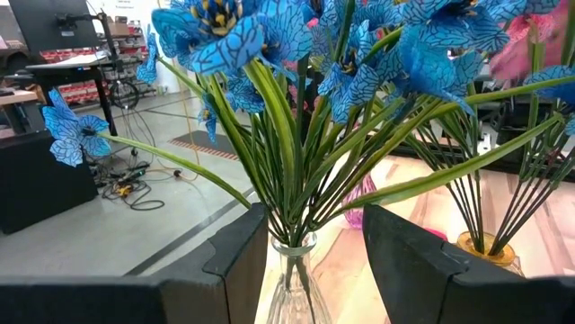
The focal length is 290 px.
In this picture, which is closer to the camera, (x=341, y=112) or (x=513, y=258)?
(x=341, y=112)

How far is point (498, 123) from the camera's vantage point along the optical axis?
1.929 feet

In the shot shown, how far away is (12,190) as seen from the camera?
1844 mm

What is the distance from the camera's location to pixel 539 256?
378 millimetres

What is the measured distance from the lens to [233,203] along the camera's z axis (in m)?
2.173

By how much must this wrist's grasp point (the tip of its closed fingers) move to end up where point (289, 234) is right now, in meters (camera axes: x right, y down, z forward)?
(-0.010, 0.019, 0.051)

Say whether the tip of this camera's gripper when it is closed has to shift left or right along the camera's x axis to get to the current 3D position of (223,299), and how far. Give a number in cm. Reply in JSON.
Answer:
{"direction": "left", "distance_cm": 2.3}

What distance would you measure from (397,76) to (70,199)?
264.5cm

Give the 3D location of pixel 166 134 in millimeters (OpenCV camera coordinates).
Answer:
(-1475, -361, 3466)

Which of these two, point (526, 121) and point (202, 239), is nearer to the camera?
point (526, 121)

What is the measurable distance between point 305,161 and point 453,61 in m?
0.077

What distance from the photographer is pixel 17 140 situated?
1903 millimetres

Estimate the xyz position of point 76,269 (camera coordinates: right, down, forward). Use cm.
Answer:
(-117.7, 57.7, 158.7)

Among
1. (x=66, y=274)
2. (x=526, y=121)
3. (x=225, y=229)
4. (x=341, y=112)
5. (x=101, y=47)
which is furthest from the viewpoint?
(x=101, y=47)

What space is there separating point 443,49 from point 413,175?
1.810 feet

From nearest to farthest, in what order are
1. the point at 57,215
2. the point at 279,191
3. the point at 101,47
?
1. the point at 279,191
2. the point at 57,215
3. the point at 101,47

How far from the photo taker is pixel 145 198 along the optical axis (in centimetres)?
227.2

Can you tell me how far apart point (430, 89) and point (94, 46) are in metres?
3.268

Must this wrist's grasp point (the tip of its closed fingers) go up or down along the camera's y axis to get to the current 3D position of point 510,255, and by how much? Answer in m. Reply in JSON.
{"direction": "down", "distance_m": 0.061}

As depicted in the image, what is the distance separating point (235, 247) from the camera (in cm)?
7.0

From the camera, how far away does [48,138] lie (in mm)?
1977

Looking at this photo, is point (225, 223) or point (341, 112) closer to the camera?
point (341, 112)

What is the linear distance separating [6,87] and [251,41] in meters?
2.971

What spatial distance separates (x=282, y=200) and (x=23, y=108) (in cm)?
278.5

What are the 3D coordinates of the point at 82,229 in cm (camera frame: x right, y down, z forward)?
(-138.9, 42.9, 192.4)

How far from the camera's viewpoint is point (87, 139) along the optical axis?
0.148 meters

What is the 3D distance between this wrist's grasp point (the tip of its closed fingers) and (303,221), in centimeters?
5.1
